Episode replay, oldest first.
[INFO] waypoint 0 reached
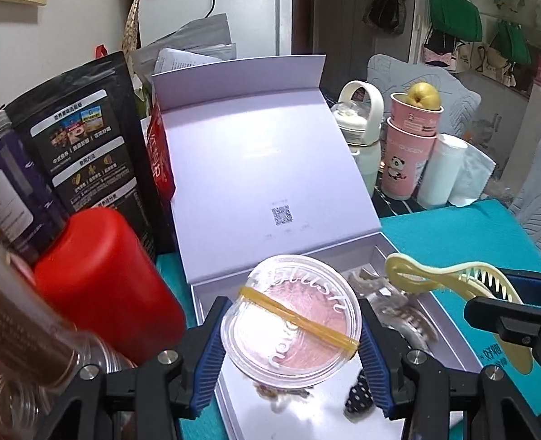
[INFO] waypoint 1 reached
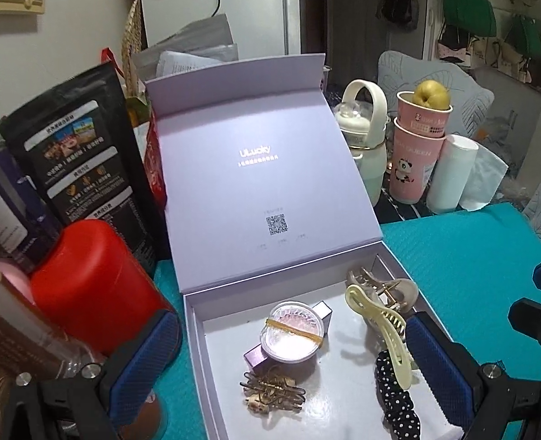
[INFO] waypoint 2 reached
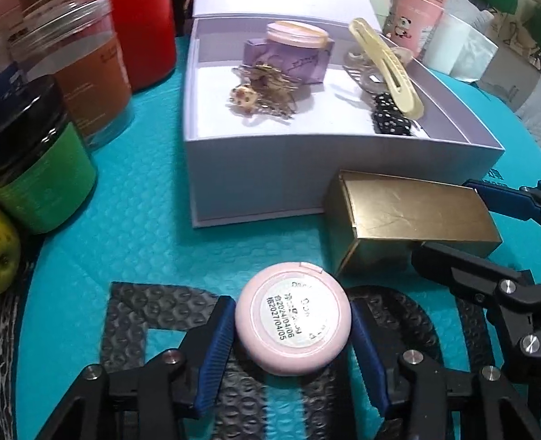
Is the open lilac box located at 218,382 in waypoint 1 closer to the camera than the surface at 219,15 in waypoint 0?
yes
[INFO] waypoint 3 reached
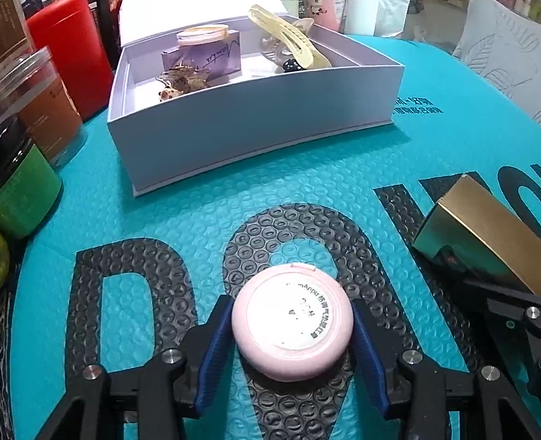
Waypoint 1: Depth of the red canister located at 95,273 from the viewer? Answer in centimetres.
17
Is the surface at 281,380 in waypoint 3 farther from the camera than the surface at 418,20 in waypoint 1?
no
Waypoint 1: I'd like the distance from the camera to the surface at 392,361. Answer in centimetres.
21
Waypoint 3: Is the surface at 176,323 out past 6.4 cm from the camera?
yes
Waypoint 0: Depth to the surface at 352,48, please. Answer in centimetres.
233
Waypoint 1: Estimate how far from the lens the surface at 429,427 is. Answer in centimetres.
18
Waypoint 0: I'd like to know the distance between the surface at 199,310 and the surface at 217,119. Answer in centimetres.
22
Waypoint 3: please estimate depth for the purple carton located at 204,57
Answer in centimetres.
25
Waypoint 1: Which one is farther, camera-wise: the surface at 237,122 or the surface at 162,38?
surface at 162,38
